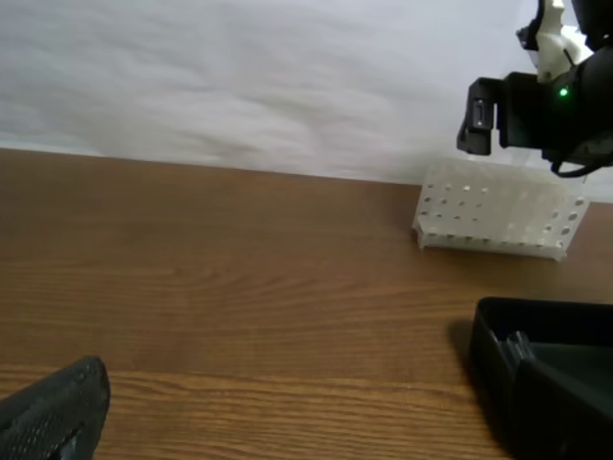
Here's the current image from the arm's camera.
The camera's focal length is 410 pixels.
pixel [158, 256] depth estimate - 0.418m
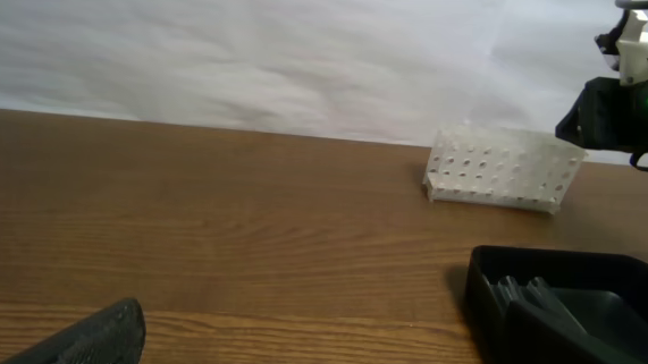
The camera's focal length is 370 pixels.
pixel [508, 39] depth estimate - 0.564m
